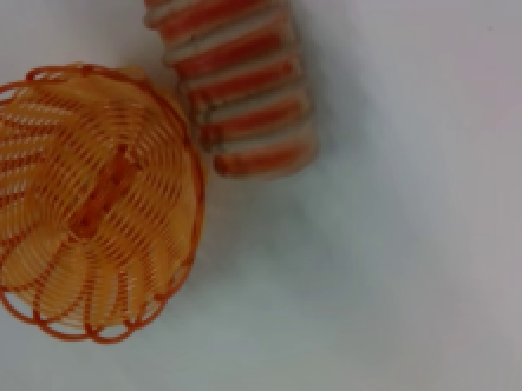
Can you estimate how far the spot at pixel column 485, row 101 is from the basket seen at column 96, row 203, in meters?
0.211 meters
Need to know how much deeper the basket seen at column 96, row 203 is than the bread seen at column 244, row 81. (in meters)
0.080 meters
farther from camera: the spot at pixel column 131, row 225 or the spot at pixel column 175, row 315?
The spot at pixel column 175, row 315
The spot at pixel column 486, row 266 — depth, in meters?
0.252 meters
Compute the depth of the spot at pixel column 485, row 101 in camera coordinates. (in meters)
0.219 meters
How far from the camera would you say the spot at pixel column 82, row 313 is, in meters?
0.298 meters
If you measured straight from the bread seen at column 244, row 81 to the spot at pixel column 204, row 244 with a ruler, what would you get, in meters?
0.124 meters
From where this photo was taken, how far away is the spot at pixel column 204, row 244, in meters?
0.301 meters
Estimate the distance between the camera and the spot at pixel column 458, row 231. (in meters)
0.248 meters
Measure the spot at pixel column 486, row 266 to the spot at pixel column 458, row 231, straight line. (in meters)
0.024 meters
